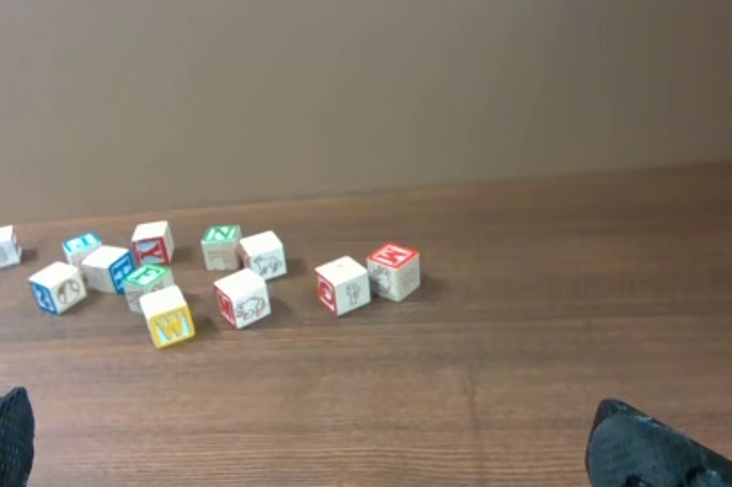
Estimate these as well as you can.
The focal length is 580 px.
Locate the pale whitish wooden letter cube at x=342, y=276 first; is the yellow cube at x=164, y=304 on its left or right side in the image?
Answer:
left
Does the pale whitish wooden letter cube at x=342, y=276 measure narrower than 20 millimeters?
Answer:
No.
